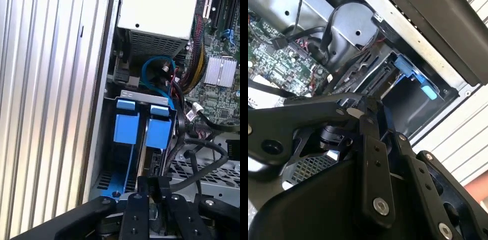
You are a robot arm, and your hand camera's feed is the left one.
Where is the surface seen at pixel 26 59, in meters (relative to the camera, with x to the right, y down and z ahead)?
(-0.155, -0.100, 0.339)

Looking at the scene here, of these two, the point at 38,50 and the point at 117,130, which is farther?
the point at 38,50

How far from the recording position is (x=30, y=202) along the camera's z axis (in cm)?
36.3

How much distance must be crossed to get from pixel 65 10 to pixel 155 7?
0.222 m

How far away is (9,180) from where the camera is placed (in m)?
0.360

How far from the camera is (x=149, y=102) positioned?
17.9 centimetres

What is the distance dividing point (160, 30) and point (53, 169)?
293mm

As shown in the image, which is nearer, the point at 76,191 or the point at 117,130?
the point at 117,130

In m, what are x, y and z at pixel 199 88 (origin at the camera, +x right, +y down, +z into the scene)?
(0.125, -0.049, 0.303)

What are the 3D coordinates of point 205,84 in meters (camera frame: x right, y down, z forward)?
(0.134, -0.056, 0.302)

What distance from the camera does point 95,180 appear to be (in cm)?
24.3

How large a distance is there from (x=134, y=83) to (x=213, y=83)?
143mm

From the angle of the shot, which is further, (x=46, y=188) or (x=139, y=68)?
(x=46, y=188)

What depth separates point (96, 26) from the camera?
330 mm

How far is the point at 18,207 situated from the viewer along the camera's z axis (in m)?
0.365

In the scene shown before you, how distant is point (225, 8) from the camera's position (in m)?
0.288

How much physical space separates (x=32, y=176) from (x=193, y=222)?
336 mm

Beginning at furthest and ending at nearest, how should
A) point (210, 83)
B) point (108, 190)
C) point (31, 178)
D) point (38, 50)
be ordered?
point (31, 178)
point (38, 50)
point (210, 83)
point (108, 190)

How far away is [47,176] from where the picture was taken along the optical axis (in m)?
0.357

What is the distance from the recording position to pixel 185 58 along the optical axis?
29.4cm

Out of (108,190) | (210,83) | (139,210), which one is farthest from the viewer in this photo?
(210,83)

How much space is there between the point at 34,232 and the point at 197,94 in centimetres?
28.6

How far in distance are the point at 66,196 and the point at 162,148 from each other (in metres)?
0.249
